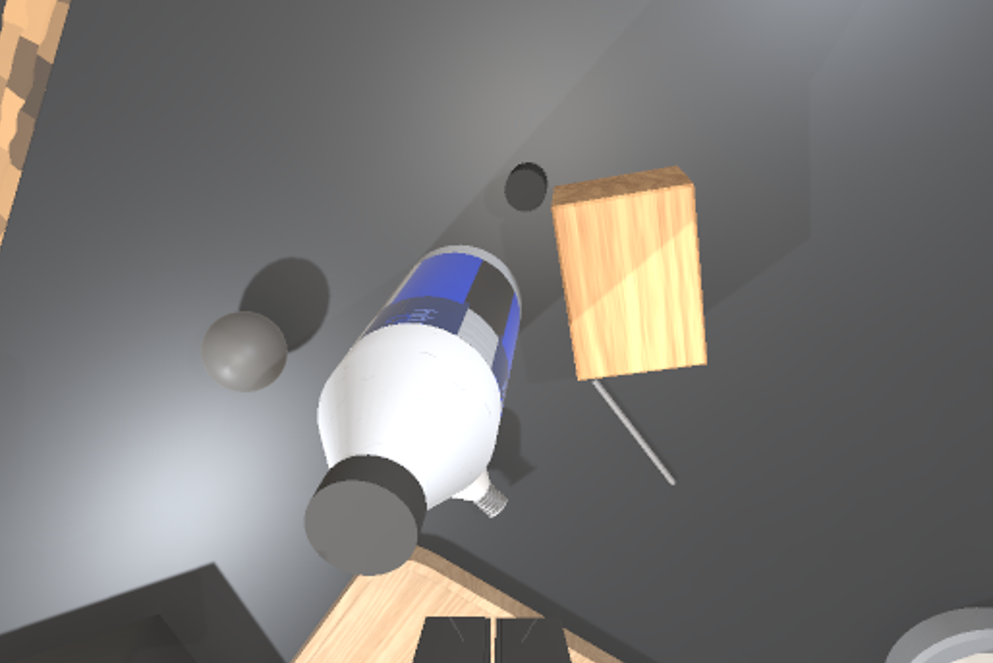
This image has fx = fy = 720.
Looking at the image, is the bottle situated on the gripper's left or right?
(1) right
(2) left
(2)
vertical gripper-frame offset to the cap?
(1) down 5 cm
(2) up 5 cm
(2)
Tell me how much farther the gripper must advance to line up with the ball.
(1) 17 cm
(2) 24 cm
(2)
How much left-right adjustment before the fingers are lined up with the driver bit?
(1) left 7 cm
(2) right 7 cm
(2)
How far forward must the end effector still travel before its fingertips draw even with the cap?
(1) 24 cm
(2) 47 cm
(1)
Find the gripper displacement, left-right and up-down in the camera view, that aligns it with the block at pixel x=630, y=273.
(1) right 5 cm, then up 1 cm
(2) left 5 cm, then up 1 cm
(1)
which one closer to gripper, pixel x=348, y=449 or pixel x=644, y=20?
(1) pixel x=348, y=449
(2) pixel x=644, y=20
(1)
